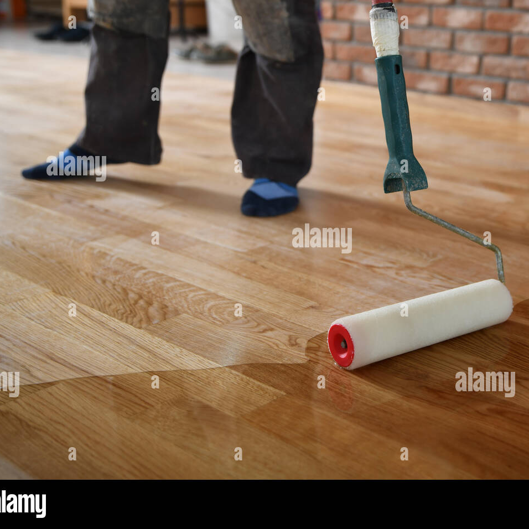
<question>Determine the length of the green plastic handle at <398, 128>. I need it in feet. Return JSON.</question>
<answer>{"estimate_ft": 0.6}</answer>
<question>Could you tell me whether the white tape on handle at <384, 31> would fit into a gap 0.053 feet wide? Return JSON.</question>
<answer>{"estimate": false}</answer>
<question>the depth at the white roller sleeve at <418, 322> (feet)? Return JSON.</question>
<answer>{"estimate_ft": 5.1}</answer>
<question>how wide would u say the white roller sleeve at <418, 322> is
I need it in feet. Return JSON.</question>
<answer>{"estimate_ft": 0.2}</answer>
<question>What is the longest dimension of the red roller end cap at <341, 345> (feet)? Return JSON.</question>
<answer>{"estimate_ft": 0.2}</answer>
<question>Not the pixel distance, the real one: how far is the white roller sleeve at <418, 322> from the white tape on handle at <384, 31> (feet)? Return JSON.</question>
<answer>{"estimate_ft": 1.2}</answer>
